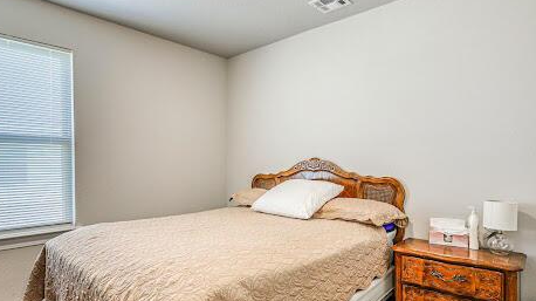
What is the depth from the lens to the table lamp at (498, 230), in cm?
206.4
